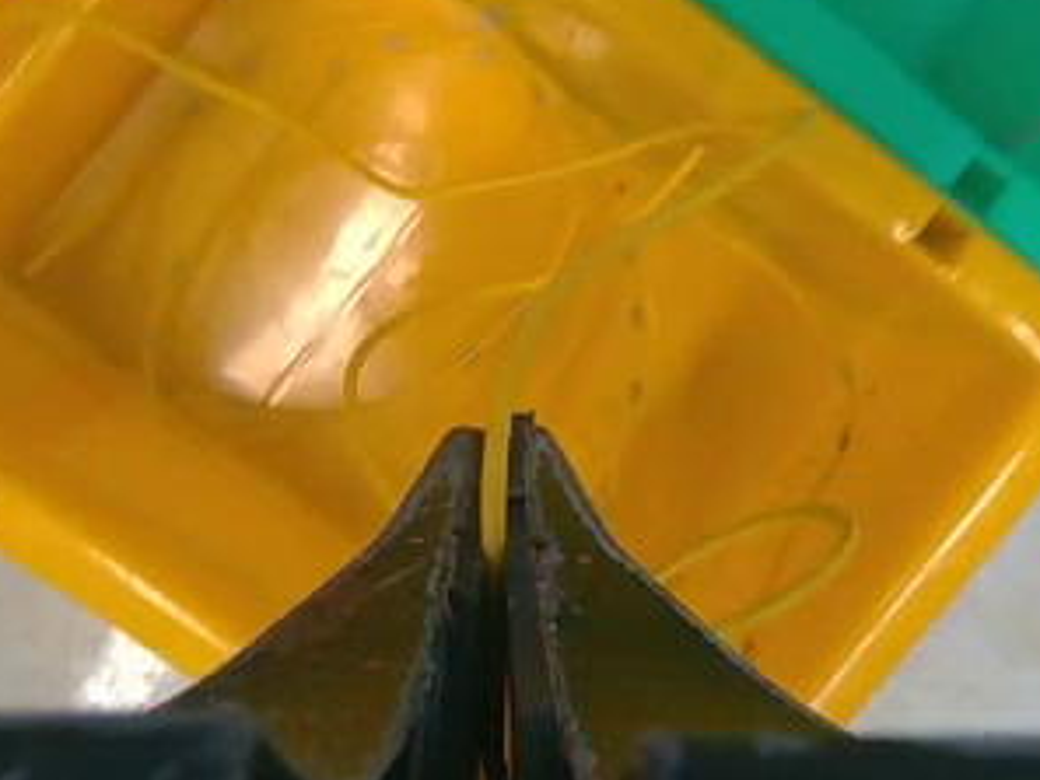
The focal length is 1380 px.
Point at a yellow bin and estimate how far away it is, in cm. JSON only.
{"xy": [152, 323], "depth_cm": 26.4}
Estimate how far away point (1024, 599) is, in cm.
28.0
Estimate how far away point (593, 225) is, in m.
0.27
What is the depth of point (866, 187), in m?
0.19
